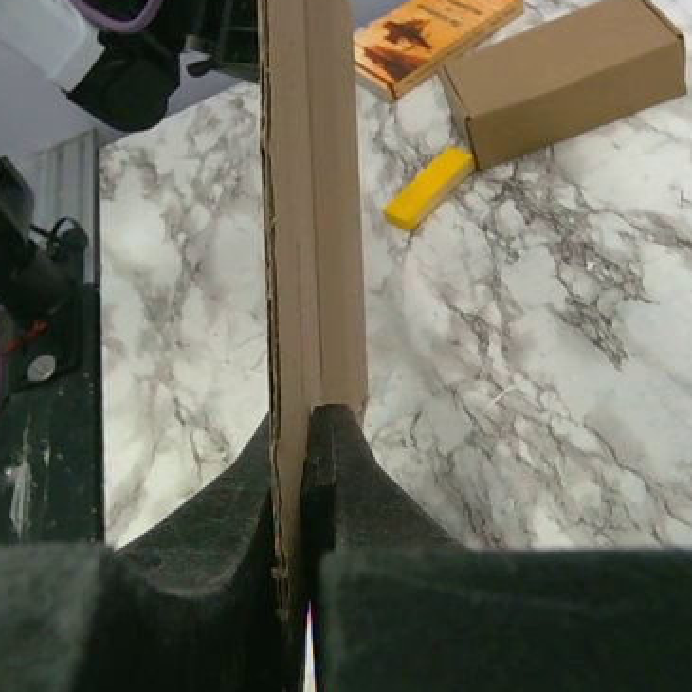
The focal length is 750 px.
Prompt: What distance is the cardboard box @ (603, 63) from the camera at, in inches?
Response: 23.2 inches.

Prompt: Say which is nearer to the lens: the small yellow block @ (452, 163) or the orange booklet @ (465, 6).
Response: The small yellow block.

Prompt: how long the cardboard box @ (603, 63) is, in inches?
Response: 7.3 inches.

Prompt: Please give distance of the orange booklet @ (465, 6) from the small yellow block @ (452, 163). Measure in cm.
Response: 23.5 centimetres.

